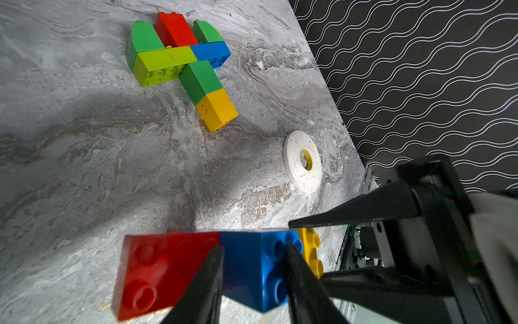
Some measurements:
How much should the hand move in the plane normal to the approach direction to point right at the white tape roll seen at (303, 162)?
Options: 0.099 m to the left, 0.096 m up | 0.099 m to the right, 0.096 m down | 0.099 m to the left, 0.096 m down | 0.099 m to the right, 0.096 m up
0.099 m to the right, 0.096 m down
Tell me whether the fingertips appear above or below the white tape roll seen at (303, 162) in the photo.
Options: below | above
below
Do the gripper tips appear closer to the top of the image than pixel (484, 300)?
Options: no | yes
yes
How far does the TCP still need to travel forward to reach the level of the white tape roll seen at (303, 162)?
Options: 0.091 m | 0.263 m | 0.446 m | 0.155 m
0.263 m
